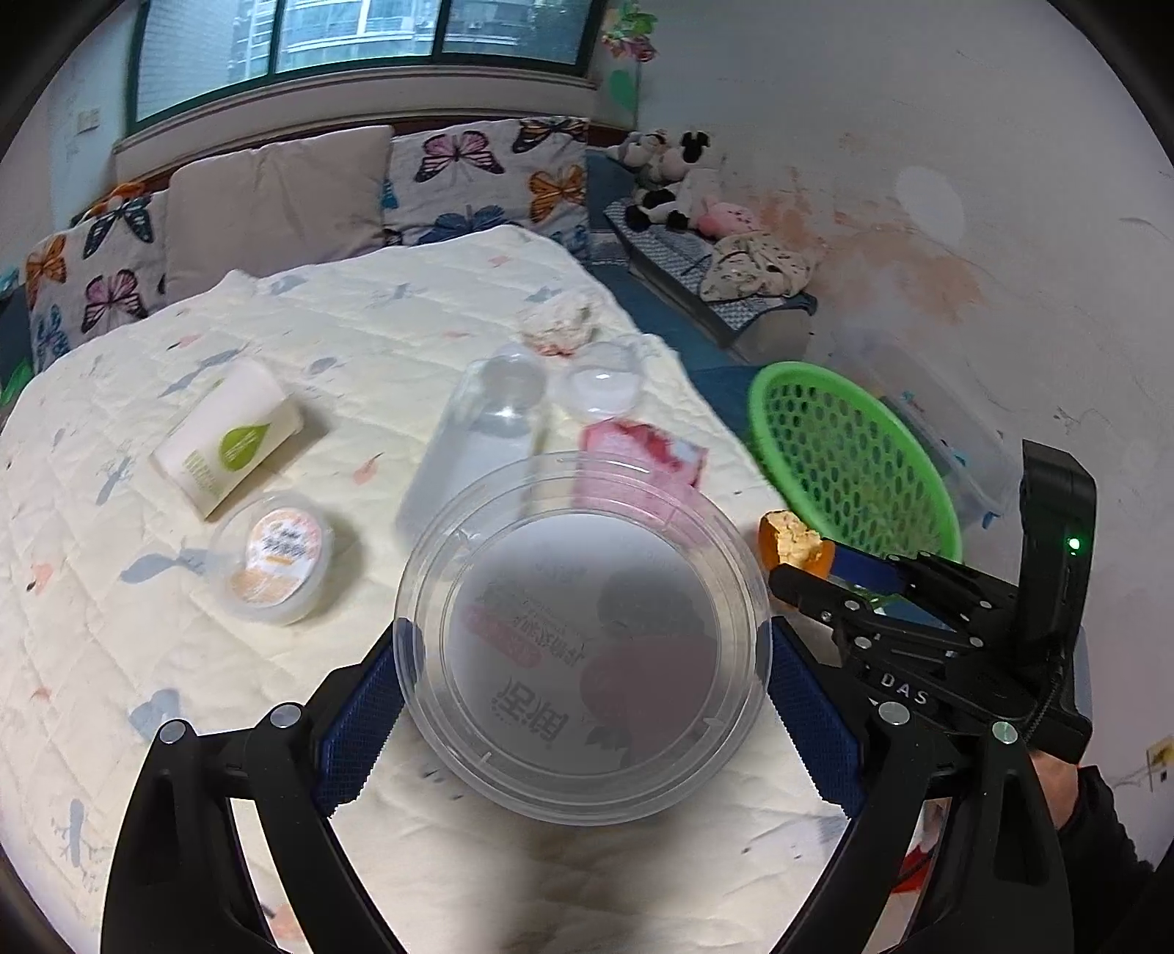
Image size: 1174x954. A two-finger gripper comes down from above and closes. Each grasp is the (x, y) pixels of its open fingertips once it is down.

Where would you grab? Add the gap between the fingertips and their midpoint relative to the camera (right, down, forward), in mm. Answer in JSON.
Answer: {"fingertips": [[500, 322], [608, 335]], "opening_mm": 88, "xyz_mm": [-24, -137, 343]}

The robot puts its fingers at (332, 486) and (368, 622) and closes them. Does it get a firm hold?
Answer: No

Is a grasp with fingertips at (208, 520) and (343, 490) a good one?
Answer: No

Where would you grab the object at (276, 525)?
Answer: [[216, 625], [339, 520]]

